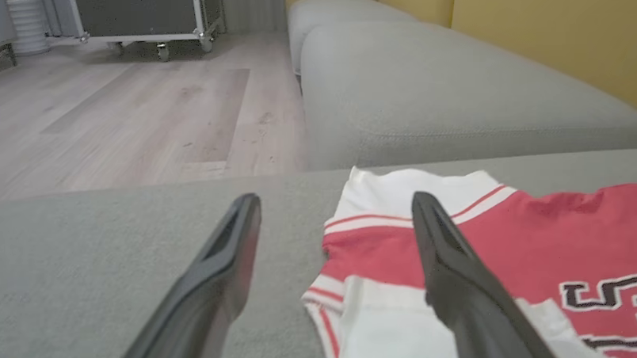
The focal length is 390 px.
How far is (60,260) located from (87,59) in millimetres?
2702

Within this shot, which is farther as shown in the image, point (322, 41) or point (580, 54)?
point (322, 41)

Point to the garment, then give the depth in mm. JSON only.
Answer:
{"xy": [618, 291], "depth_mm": 221}

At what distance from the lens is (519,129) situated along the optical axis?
585mm

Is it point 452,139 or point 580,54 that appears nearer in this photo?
point 452,139

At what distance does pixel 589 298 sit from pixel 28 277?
1.173 feet

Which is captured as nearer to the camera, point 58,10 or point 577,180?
point 577,180

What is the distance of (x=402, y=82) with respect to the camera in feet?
2.321

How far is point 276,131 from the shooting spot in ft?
4.697

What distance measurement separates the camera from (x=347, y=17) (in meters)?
1.634

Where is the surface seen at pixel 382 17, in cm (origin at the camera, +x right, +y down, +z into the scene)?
(27.2, -69.3, 163.1)

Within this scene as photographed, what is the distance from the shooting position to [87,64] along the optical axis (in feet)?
7.824

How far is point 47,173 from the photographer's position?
1.166m

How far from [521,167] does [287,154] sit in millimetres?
928

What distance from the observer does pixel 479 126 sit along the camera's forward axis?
1.915 feet

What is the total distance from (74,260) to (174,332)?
26.0 cm

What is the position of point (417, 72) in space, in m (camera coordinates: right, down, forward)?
(0.195, -0.210, 0.749)

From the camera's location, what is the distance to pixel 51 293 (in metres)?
0.248
